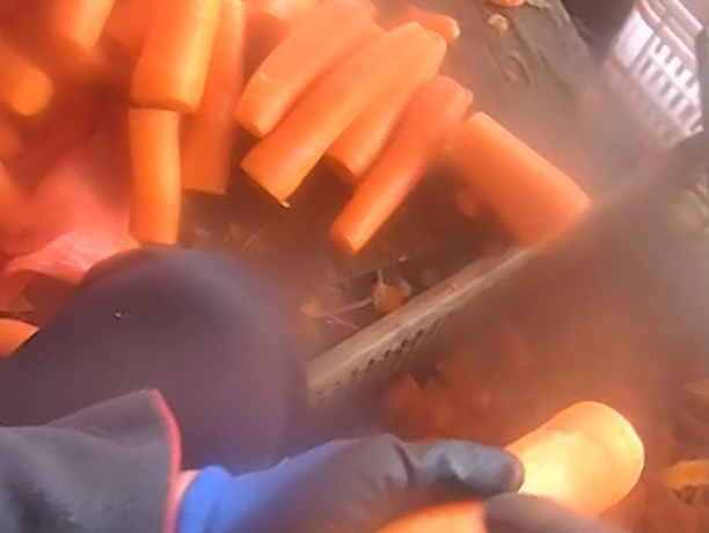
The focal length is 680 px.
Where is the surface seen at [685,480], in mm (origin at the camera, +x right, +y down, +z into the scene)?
(271, 175, 555)

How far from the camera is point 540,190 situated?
51.6 centimetres

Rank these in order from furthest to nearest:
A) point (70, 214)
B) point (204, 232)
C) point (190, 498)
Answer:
point (204, 232)
point (70, 214)
point (190, 498)

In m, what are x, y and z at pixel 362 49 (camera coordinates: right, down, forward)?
(0.006, -0.163, 0.508)

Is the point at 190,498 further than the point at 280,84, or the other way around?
the point at 280,84

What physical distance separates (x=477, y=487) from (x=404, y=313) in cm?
24.1

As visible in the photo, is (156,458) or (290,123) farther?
(290,123)

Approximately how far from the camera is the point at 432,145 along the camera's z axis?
20.89 inches

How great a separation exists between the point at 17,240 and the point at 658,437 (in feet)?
2.152

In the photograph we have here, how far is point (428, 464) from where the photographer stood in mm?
285

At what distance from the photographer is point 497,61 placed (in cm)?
58.9

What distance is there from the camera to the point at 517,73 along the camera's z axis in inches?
23.15

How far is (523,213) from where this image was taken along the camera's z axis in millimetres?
525

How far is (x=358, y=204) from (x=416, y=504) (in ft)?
0.905

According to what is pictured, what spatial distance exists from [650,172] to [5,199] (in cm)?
52.1

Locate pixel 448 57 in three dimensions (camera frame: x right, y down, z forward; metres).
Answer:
(0.081, -0.179, 0.582)

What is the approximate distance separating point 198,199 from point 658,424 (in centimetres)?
54.6

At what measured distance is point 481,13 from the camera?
60.0 centimetres

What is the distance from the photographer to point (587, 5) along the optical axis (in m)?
0.981

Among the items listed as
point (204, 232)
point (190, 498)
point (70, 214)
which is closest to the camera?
point (190, 498)

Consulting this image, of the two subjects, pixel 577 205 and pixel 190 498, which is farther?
pixel 577 205

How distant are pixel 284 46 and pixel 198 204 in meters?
0.135

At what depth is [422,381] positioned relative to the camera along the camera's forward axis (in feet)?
2.475
